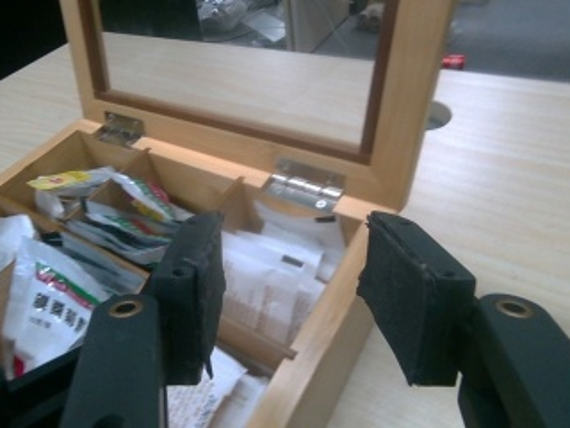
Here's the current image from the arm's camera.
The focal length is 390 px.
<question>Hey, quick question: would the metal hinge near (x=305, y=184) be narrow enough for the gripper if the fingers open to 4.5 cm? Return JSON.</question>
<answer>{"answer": true}</answer>
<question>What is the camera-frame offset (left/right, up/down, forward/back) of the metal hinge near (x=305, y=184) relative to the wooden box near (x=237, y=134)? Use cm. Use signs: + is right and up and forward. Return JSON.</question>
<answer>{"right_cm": 3.4, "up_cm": -2.8, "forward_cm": -1.3}</answer>
